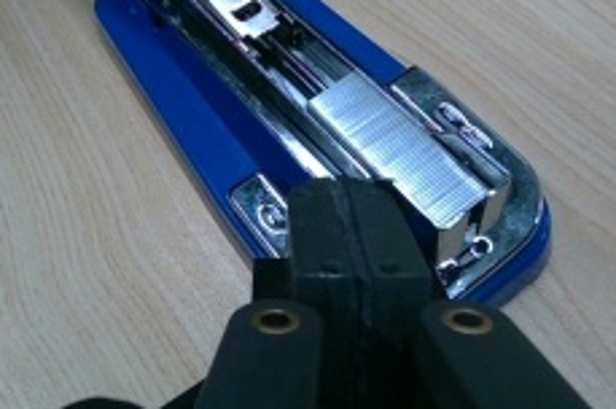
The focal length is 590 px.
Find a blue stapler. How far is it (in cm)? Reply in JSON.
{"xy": [286, 103], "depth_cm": 12.5}
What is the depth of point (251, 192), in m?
0.13
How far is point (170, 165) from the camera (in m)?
0.15
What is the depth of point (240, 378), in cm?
6.0
